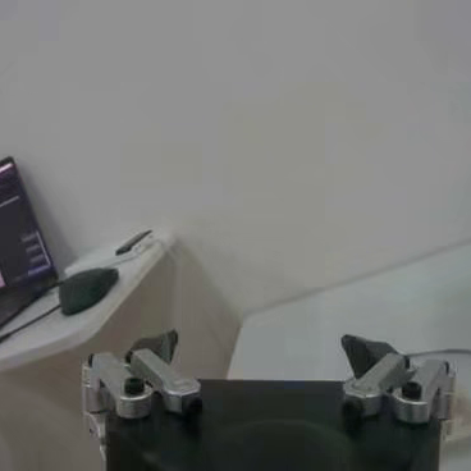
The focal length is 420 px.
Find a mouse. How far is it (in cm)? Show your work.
Pixel: (85, 288)
Endpoints: (60, 302), (118, 273)
Size in the image = sqrt((118 - 60)^2 + (302 - 273)^2) = 65 px
Physical size ≈ 8.8 cm
Depth = focal length * physical size / size in the image = 420 * 8.8 / 65 = 56.9 cm
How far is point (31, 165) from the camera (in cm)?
79.6
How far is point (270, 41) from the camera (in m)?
0.66
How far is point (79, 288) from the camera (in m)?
0.56
